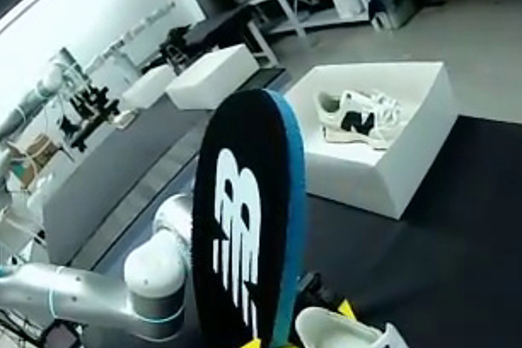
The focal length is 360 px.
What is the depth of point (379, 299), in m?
0.538
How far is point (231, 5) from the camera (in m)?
4.060
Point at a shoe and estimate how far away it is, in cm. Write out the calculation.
Pixel: (353, 115)
Edge pixels: (357, 141), (361, 93)
Apparent size = √((361 − 357)² + (141 − 93)²) = 48 px
Real size ≈ 11.0 cm
Distance from the camera = focal length × real size / apparent size = 360 × 11.0 / 48 = 82.5 cm
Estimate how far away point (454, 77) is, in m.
2.040
